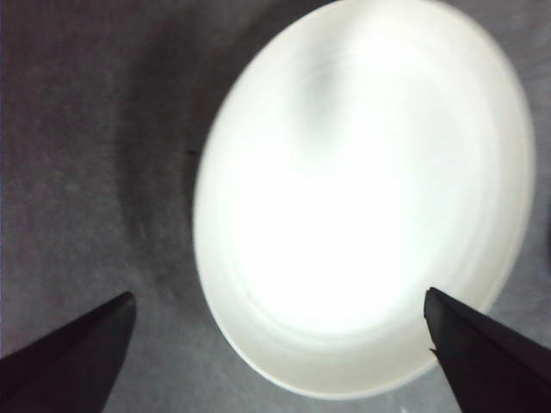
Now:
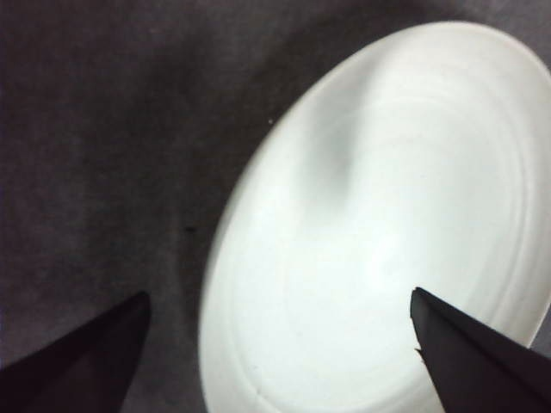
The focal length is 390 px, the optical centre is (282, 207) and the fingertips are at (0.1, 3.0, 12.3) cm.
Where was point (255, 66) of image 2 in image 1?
[241, 28]
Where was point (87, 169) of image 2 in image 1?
[117, 95]
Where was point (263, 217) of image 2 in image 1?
[249, 144]
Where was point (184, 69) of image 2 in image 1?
[188, 28]
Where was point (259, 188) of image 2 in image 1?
[243, 115]
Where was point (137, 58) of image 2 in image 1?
[153, 19]
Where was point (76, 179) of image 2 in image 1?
[108, 103]
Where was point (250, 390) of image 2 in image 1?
[240, 290]
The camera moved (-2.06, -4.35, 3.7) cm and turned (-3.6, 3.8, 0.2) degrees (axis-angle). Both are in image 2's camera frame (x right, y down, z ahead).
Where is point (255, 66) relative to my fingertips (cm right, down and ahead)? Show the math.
Same point in image 1: (241, 28)
Lens distortion: small
Without the rotation = (241, 28) rotated by (3.6, -3.8, -0.2) degrees = (212, -4)
Disparity in y = -4 - 66 = -70 px
Pixels from centre = -4 - 207 = -211 px
Depth = (focal length * move down - pixels from centre * move ahead) / disparity = (390 * (-4.35) - (-211) * 3.7) / (-70) = (-1696.5 - (-780.7)) / (-70) = -915.8 / (-70) = 13.1 cm
Right of the camera = (x - centre x) * depth / focal length = (255 - 282) * 13.1 / 390 = -0.9 cm
Down from the camera = (y - centre y) * depth / focal length = (66 - 207) * 13.1 / 390 = -4.7 cm
Offset = (right, down, depth) - fingertips = (-0.9, -4.7, 13.1) - (0.1, 3.0, 12.3) = (-1.0, -7.7, 0.8) cm
If I closed now, would that point be between the fingertips? no
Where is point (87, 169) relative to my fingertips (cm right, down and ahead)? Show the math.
Same point in image 1: (117, 95)
Lens distortion: small
Without the rotation = (117, 95) rotated by (3.6, -3.8, -0.2) degrees = (81, 65)
Disparity in y = 65 - 169 = -104 px
Pixels from centre = 65 - 207 = -142 px
Depth = (focal length * move down - pixels from centre * move ahead) / disparity = (390 * (-4.35) - (-142) * 3.7) / (-104) = (-1696.5 - (-525.4)) / (-104) = -1171.1 / (-104) = 11.3 cm
Right of the camera = (x - centre x) * depth / focal length = (87 - 282) * 11.3 / 390 = -5.7 cm
Down from the camera = (y - centre y) * depth / focal length = (169 - 207) * 11.3 / 390 = -1.1 cm
Offset = (right, down, depth) - fingertips = (-5.7, -1.1, 11.3) - (0.1, 3.0, 12.3) = (-5.8, -4.1, -1.0) cm
If I closed now, would that point be between the fingertips? no
